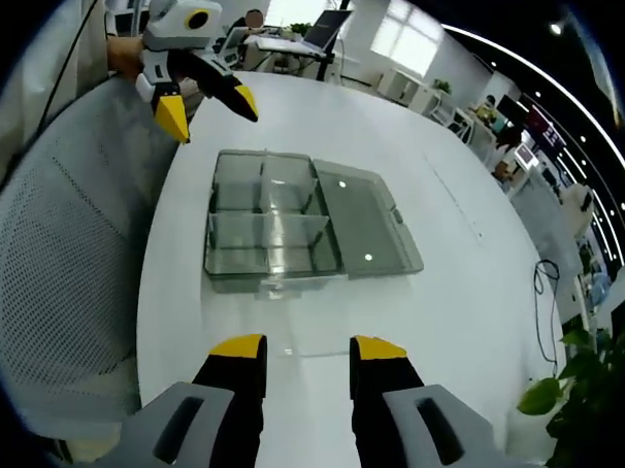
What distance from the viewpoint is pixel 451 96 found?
2835 millimetres

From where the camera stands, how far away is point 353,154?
0.40 m

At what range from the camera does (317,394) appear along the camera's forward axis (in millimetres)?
157

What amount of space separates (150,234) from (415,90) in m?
5.04

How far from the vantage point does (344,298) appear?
22.2cm

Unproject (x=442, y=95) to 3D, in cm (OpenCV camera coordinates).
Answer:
(212.4, -227.1, 254.2)

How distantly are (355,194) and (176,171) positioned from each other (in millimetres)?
254

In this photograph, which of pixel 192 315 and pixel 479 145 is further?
pixel 479 145

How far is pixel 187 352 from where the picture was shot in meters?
0.15

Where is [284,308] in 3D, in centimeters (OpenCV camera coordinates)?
(-2.7, 7.1, 19.9)

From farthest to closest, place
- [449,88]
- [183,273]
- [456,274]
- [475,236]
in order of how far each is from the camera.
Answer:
[449,88], [475,236], [456,274], [183,273]

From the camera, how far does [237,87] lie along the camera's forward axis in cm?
19.2

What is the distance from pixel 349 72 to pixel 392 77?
94.2 centimetres

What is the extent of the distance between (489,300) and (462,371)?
6.37 inches

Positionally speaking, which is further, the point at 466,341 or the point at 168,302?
the point at 466,341

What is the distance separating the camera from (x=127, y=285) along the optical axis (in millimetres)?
171

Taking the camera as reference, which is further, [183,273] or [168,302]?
[183,273]

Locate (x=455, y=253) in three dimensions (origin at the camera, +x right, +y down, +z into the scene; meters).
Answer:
(0.251, 0.032, 0.323)

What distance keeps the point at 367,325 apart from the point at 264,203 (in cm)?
18.6

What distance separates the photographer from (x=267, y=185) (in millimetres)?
285

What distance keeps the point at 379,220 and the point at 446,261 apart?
0.15 meters

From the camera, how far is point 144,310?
152mm

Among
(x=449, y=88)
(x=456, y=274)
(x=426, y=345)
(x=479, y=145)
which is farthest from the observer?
(x=449, y=88)
